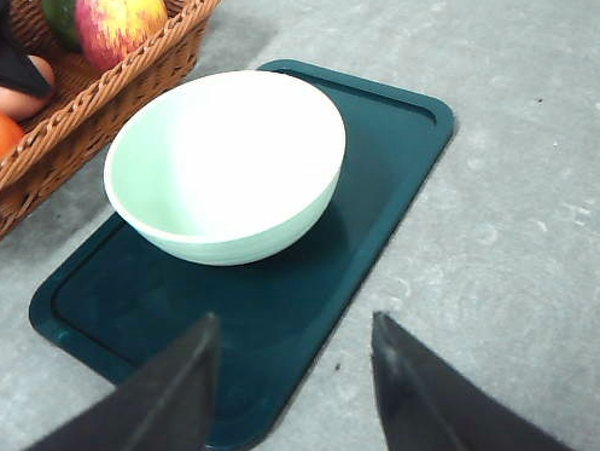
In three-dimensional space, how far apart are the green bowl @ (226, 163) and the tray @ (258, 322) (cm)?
11.1 cm.

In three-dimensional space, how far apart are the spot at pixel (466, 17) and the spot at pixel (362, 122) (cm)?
15.4 cm.

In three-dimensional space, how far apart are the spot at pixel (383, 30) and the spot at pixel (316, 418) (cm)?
32.3 cm.

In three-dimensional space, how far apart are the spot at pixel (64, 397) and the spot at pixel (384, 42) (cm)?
34.4 cm.

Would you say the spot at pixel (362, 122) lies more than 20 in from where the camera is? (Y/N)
N.

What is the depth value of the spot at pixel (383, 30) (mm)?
454 mm.

